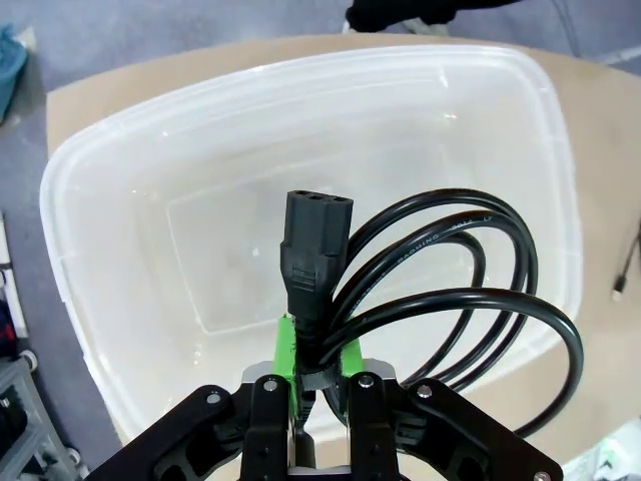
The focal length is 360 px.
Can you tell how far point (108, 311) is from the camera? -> 20.5 cm
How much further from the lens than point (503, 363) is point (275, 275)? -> 7.0 cm
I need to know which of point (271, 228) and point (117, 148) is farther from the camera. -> point (271, 228)
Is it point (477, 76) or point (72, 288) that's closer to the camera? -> point (72, 288)
